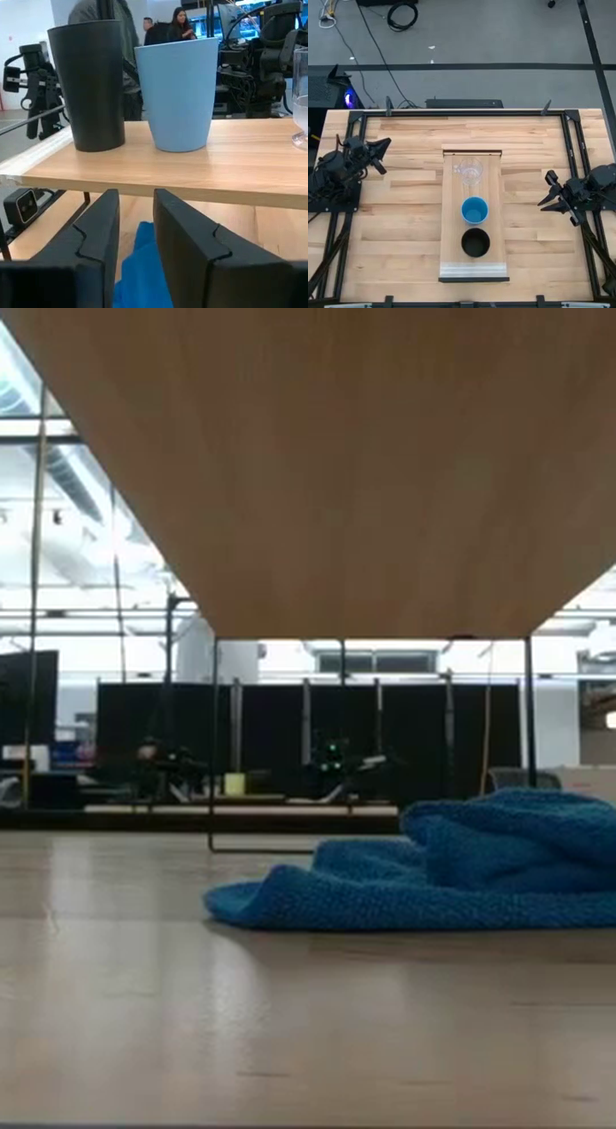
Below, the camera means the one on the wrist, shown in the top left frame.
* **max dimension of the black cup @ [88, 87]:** 12.7 centimeters
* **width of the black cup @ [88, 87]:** 6.3 centimeters
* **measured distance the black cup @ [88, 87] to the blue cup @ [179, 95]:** 8.9 centimeters
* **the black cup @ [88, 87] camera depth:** 28.3 centimeters
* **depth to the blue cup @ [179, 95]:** 25.4 centimeters
